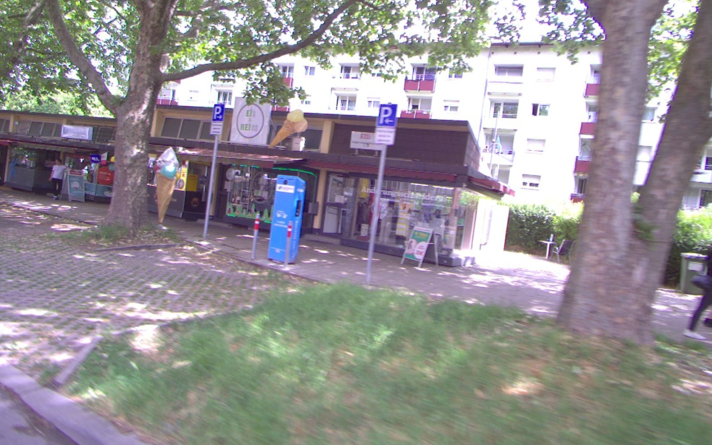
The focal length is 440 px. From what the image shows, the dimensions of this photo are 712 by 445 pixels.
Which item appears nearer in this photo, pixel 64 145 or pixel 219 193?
pixel 219 193

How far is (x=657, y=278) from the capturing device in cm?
424

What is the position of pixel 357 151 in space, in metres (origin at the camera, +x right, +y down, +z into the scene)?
(0.07, -2.04, 12.90)

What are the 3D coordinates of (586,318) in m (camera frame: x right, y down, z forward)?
(2.30, 0.93, 4.24)

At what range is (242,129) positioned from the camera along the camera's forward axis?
48.2 ft

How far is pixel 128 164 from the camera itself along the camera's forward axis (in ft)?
33.8

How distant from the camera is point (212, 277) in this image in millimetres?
7726

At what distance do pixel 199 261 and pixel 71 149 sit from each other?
47.7 ft

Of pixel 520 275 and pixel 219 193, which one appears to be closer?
pixel 520 275

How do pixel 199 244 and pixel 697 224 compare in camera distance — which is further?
pixel 697 224

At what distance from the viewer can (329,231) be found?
49.3ft

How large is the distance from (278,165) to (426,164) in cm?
495

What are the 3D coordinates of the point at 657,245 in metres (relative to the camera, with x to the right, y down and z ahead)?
(2.97, 0.22, 4.15)

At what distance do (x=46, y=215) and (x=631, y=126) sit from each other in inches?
647

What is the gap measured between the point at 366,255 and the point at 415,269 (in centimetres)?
183

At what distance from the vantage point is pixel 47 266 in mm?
7064

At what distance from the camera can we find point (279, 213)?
9.44m

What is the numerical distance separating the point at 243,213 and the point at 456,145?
24.0 feet

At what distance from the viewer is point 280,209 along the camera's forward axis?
372 inches

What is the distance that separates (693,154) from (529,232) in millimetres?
16876

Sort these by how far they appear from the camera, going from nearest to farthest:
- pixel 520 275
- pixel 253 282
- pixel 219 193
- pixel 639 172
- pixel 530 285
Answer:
pixel 639 172 < pixel 253 282 < pixel 530 285 < pixel 520 275 < pixel 219 193

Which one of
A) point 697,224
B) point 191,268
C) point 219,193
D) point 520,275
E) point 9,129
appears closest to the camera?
point 191,268

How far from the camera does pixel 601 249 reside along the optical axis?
4277 mm
